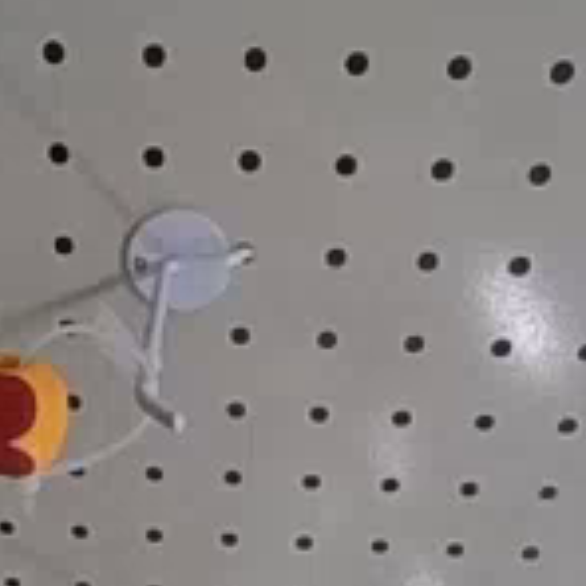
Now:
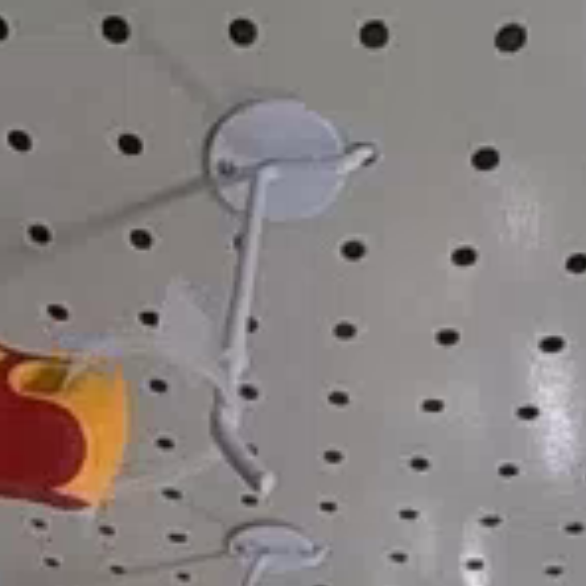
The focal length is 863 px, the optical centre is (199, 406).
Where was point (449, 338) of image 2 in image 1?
[320, 415]
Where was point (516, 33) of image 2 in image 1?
[350, 161]
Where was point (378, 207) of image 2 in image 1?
[257, 298]
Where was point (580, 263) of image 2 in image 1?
[415, 343]
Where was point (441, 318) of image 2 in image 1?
[313, 396]
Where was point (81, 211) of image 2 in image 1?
[20, 304]
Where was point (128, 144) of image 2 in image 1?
[63, 245]
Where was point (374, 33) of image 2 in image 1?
[249, 160]
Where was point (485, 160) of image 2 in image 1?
[335, 258]
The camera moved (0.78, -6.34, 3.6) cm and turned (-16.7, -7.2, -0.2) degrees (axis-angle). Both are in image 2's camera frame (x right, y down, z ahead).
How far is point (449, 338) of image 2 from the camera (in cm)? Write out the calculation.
Same point in image 1: (320, 415)
Lens distortion: small
Corrected for the turn = (320, 415) rotated by (16.7, 7.2, 0.2) degrees = (442, 154)
Shift in y = 154 - 338 = -184 px
Pixels from centre = 154 - 406 = -252 px
Depth = (focal length * move down - pixels from centre * move ahead) / shift = (863 * (-6.34) - (-252) * 3.6) / (-184) = (-5471.42 - (-907.2)) / (-184) = -4564.22 / (-184) = 24.8 cm
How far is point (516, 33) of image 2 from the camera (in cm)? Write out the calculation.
Same point in image 1: (350, 161)
Lens distortion: small
Corrected for the turn = (350, 161) rotated by (16.7, 7.2, 0.2) degrees = (498, -159)
Shift in y = -159 - 33 = -192 px
Pixels from centre = -159 - 406 = -565 px
Depth = (focal length * move down - pixels from centre * move ahead) / shift = (863 * (-6.34) - (-565) * 3.6) / (-192) = (-5471.42 - (-2034)) / (-192) = -3437.42 / (-192) = 17.9 cm
